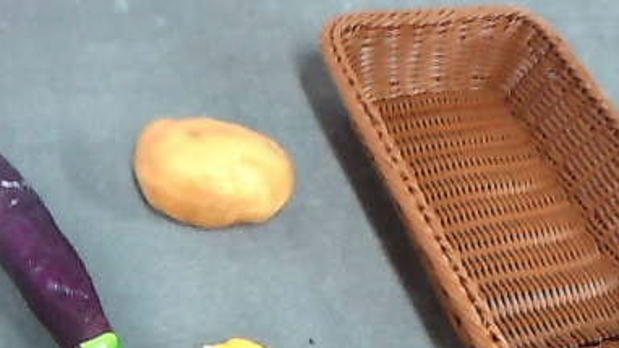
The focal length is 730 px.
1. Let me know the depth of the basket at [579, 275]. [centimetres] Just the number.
49.2
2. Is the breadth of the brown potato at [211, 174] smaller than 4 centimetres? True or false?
False.
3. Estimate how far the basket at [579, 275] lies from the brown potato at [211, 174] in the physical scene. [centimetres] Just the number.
25.2
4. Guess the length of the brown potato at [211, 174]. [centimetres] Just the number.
9.0
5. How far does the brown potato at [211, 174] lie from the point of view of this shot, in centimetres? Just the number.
40.9
